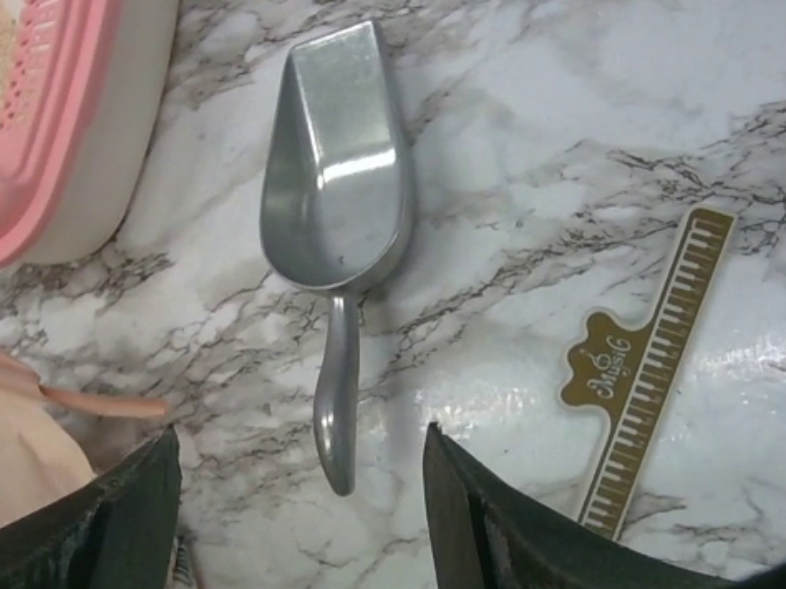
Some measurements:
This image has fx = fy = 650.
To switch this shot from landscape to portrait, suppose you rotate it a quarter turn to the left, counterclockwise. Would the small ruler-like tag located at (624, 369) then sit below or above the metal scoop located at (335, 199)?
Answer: Above.
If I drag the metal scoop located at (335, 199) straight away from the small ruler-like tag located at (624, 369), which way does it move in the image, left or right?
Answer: Left.
